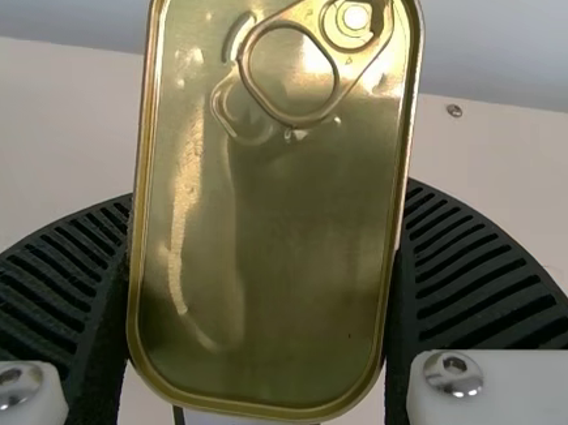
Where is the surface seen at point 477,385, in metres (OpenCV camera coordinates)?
(0.025, 0.022, 0.065)

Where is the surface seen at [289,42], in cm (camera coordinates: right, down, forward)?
(0.1, -3.1, 9.2)

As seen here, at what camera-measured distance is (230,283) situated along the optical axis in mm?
100

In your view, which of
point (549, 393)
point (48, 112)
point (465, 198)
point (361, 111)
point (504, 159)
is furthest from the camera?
point (504, 159)

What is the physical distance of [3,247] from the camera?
0.753 ft

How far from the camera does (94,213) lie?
0.11 metres

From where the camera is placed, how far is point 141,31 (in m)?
0.37

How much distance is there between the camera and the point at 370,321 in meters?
0.10

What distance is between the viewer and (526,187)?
393 mm

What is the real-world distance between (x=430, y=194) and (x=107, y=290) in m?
0.07

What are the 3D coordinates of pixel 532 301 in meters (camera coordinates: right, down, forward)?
(0.041, 0.015, 0.085)

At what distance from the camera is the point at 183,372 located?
0.10 metres

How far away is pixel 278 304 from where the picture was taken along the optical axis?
0.10m

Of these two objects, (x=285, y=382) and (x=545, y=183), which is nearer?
(x=285, y=382)

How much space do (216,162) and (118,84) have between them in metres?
0.24

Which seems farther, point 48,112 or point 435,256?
point 48,112

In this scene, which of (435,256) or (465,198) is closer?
(435,256)

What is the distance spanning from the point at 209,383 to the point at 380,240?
1.72 inches

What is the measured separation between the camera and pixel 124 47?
0.37 metres

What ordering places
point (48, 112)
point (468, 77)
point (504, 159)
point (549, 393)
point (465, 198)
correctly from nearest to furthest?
point (549, 393)
point (48, 112)
point (465, 198)
point (504, 159)
point (468, 77)
